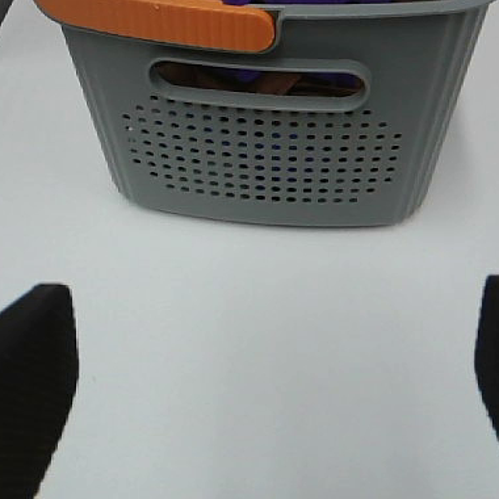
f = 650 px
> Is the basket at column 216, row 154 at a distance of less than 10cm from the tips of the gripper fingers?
nope
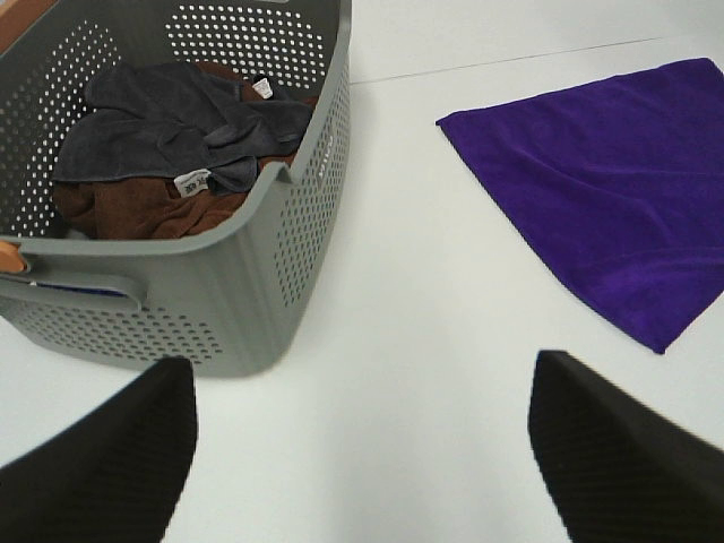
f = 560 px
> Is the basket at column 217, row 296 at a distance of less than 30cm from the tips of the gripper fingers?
yep
